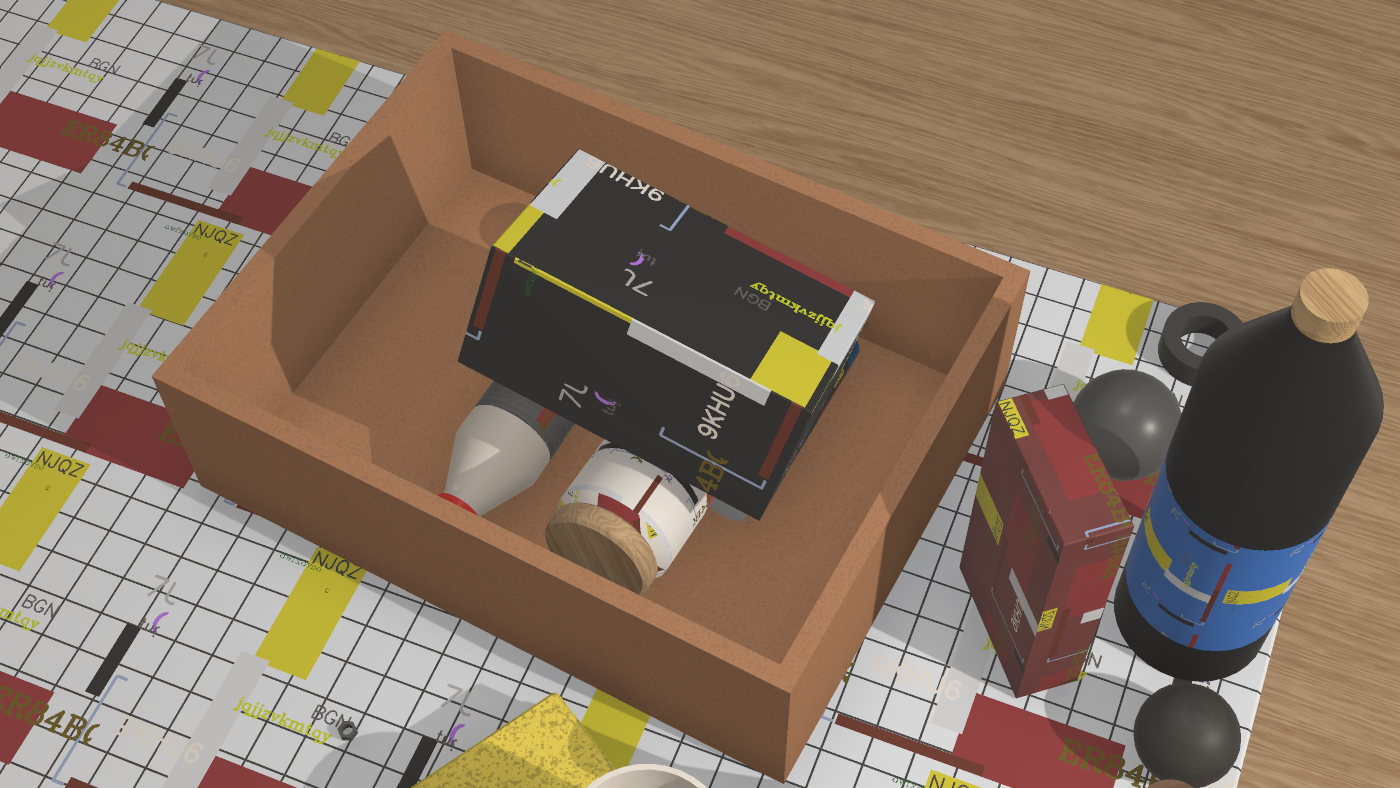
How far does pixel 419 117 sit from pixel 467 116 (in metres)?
0.057

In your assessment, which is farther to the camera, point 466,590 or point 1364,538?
point 1364,538

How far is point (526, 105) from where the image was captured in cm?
120.0

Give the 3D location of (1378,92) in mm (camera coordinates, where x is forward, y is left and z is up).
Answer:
(2425, -865, 384)

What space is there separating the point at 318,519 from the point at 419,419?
4.28 inches

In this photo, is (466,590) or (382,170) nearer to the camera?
(466,590)

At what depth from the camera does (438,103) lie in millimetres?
1208

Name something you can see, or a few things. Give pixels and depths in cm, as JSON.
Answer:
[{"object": "bottle", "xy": [1250, 481], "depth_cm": 90.5}, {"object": "ball", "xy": [1129, 421], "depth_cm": 110.3}]

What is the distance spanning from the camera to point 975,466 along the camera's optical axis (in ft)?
3.808

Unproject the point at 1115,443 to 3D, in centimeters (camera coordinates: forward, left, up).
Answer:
(110.7, -24.2, -2.9)

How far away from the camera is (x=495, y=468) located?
1106 millimetres

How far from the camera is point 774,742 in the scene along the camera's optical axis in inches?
39.75

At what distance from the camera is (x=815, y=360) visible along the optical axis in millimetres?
988

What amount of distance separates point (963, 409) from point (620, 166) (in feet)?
0.912

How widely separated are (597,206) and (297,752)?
348mm

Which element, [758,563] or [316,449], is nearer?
[316,449]

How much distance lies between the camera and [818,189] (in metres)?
1.127

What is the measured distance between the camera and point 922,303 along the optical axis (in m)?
1.149
